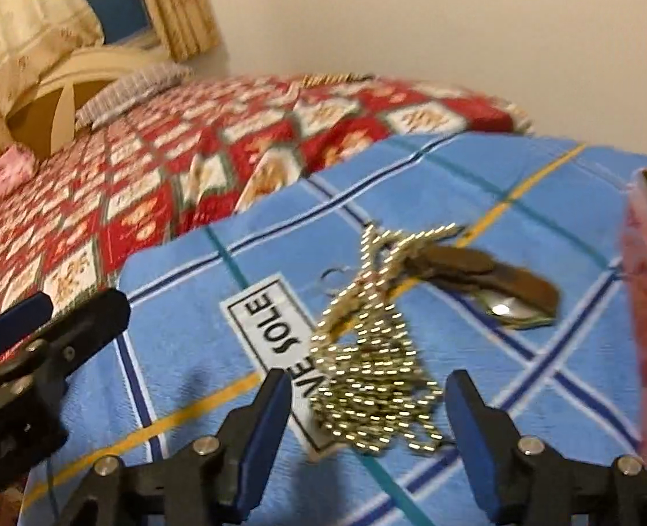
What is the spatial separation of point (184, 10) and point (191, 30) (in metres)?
0.14

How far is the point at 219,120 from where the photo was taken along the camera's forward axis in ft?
1.59

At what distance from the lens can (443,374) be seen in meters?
0.13

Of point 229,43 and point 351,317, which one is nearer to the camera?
point 351,317

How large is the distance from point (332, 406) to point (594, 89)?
1.28 meters

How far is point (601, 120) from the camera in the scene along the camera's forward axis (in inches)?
33.52

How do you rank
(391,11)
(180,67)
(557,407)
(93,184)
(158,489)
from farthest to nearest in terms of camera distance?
(180,67) > (391,11) > (93,184) > (557,407) > (158,489)

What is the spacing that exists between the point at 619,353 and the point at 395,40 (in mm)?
1625

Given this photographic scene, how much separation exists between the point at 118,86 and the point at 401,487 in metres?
1.92

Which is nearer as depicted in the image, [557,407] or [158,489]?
[158,489]

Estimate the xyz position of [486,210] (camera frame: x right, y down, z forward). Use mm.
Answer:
(96, -33, 193)

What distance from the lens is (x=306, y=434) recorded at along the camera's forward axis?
12.9cm

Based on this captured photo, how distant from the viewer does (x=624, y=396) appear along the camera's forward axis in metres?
0.10

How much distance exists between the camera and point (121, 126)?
3.463 feet

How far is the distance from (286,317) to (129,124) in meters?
1.19

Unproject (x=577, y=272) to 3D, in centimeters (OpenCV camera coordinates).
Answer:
(12.9, 0.3, 14.7)

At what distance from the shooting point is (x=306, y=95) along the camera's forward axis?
47.6cm

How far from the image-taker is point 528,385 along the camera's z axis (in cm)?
11.8

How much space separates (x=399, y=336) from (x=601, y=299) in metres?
0.10

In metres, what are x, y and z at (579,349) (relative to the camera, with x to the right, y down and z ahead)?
(0.110, 0.036, 0.120)

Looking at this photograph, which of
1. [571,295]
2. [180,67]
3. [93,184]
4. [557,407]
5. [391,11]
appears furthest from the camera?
[180,67]

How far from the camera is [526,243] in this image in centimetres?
17.0
